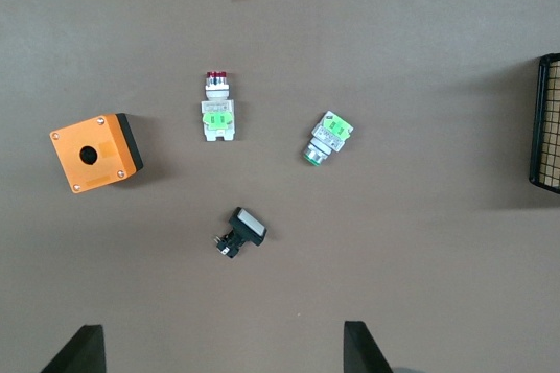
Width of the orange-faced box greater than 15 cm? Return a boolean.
false
